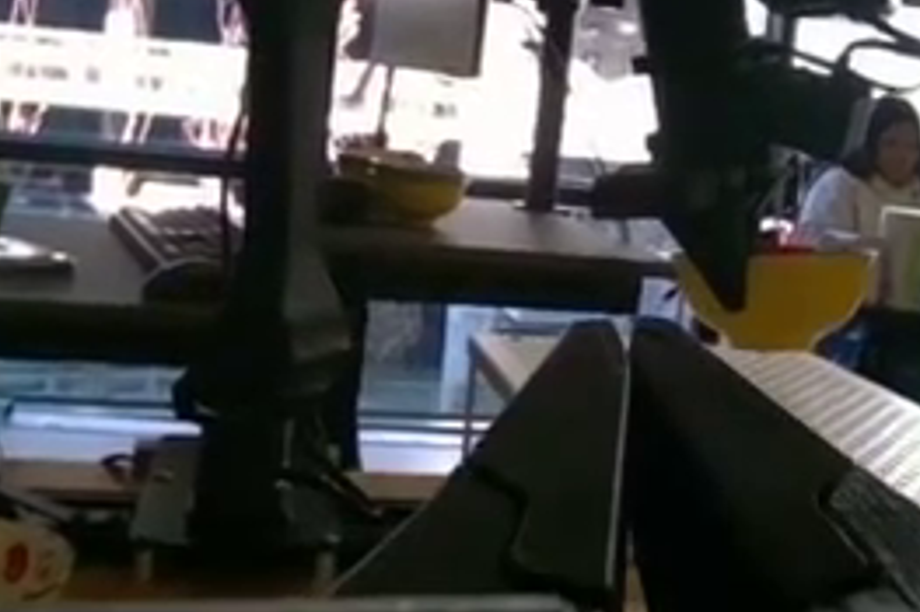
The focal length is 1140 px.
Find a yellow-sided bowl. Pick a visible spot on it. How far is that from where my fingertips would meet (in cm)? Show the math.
Where the fingertips would meet: pixel (636, 363), depth ≈ 10.9 cm
Yellow-sided bowl: pixel (802, 285), depth ≈ 63.1 cm
Forward = object depth - fingertip depth = 63.1 - 10.9 = 52.2 cm
Right of the fingertips ≈ 14.3 cm
Down from the fingertips ≈ 4.5 cm
Straight-line distance = √(forward² + right² + down²) = √(52.2² + 14.3² + 4.5²) = 54.3 cm
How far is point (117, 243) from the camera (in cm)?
142.5
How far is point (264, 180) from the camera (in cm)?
68.2
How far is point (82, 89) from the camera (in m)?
3.287
